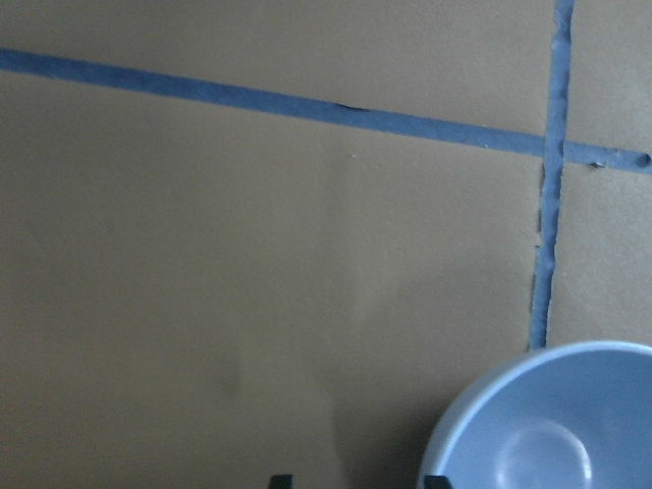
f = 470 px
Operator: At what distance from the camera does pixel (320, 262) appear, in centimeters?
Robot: Its depth is about 21.0 cm.
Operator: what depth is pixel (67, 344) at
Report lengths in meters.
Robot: 0.199 m from the camera.
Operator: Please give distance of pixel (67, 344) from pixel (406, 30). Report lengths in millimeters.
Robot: Just about 206 mm.
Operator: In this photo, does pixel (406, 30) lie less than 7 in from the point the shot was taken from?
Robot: no
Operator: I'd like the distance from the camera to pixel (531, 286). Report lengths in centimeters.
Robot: 21.7 cm or so.
